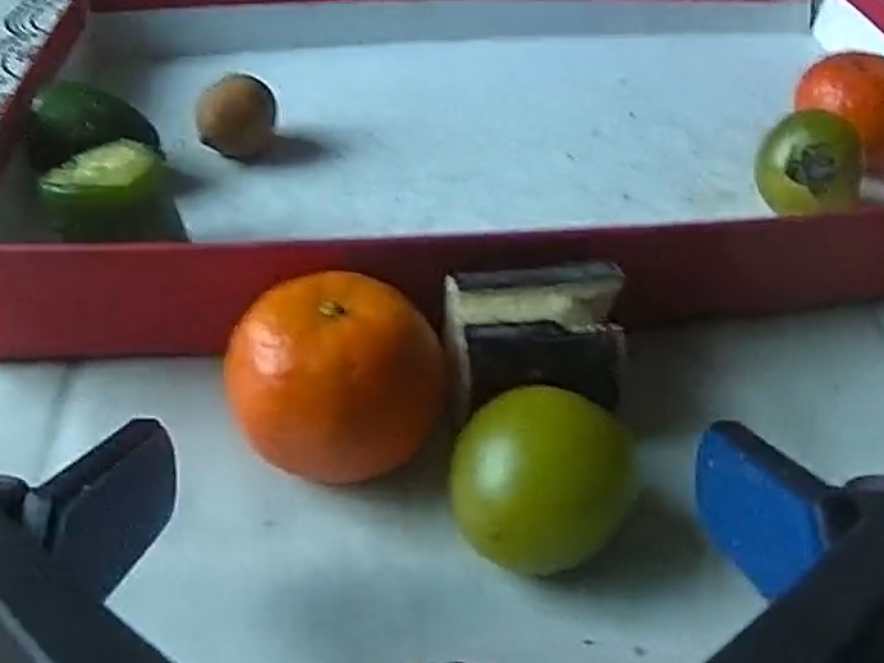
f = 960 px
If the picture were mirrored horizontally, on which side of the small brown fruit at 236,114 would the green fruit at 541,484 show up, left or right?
left
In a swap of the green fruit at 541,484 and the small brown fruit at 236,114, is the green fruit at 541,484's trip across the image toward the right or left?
left
